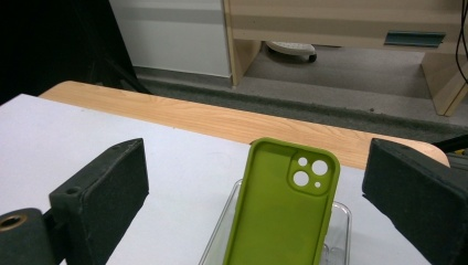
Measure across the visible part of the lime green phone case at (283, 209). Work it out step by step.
True size ≈ 7.4 cm
Opposite edges: (239, 199), (328, 219)
Size in pixels = √((328 - 239)² + (219 - 199)²) = 91 px
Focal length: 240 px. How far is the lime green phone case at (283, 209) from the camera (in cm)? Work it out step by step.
Distance from the camera = focal length × true size / size in pixels = 240 × 7.4 / 91 = 19.5 cm
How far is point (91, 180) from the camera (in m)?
0.06
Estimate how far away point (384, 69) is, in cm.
161.9
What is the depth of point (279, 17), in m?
1.22
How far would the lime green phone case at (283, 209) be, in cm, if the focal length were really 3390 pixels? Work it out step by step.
Distance from the camera = focal length × true size / size in pixels = 3390 × 7.4 / 91 = 275.7 cm
